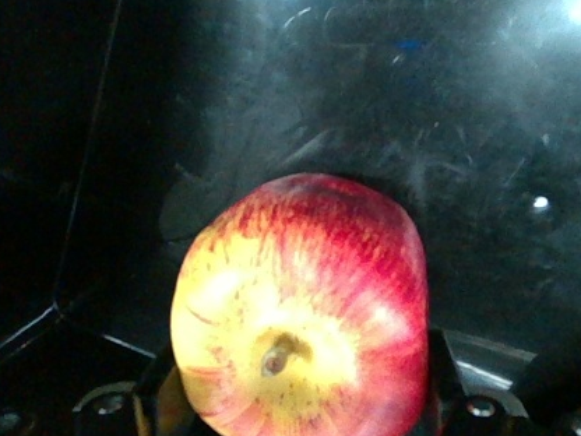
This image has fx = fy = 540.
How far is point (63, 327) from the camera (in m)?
0.204
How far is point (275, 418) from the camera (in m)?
0.126
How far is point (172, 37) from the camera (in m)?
0.174
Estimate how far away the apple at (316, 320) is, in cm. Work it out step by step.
Physical span ≈ 6.1 cm
Edges: (171, 320), (426, 320)
Span in the image = 426 − 171 = 255 px
Distance from the camera = focal length × physical span ÷ span in the image = 540 × 6.1 ÷ 255 = 12.9 cm
